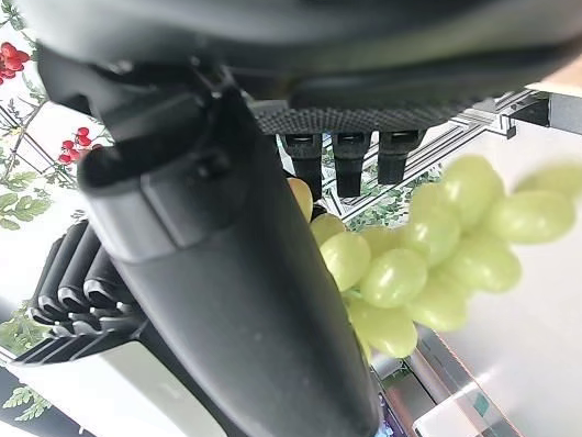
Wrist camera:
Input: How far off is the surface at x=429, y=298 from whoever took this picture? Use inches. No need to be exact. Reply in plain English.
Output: By my estimate, the surface at x=429, y=298 is 5 inches from the camera.
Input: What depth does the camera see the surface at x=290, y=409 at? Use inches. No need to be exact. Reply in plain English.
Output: The distance from the camera to the surface at x=290, y=409 comes out to 3 inches.
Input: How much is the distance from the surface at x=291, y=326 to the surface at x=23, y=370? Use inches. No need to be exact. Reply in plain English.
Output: The distance separating the surface at x=291, y=326 and the surface at x=23, y=370 is roughly 6 inches.
